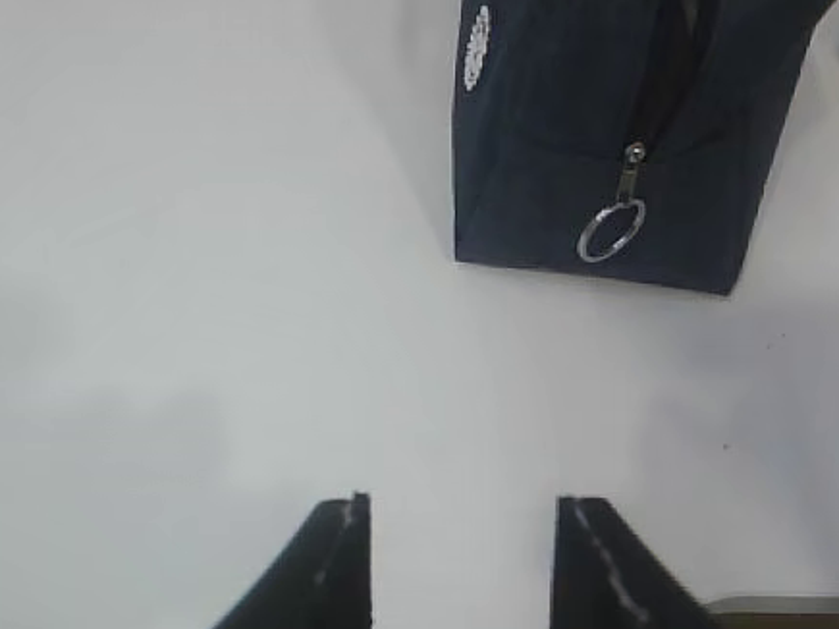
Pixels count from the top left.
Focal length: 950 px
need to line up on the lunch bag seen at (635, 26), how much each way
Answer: 4.4 cm to the right, 5.8 cm up
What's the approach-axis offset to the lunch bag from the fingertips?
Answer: about 15.3 cm
